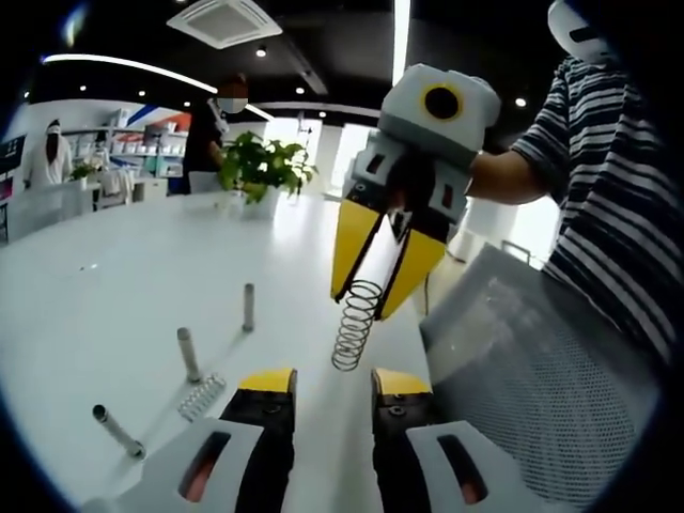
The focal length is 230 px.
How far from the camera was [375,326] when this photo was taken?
12.24 inches

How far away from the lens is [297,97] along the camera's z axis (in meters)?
3.858

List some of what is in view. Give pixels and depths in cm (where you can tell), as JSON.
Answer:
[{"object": "potted plant", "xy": [262, 165], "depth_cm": 72.8}, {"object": "grey mesh chair", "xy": [534, 364]}, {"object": "spring", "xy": [353, 326]}]

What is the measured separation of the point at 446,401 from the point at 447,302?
0.152 m

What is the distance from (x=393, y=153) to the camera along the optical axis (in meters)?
0.138

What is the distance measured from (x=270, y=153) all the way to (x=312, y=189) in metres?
3.806

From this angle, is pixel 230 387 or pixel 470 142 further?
pixel 230 387

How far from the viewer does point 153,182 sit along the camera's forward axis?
2.010 m

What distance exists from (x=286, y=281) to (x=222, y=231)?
1.101ft

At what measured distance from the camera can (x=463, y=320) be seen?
0.281 meters

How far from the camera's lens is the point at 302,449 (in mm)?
127

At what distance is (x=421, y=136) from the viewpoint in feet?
0.441

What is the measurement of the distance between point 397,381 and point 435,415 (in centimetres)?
3.0

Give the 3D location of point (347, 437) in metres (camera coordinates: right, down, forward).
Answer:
(0.008, 0.139, 0.144)

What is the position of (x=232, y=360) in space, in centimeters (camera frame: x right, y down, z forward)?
(-10.6, 9.5, 19.4)

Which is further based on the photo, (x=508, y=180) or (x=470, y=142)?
(x=508, y=180)

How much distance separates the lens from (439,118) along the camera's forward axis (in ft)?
0.382

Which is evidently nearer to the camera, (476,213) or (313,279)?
(313,279)
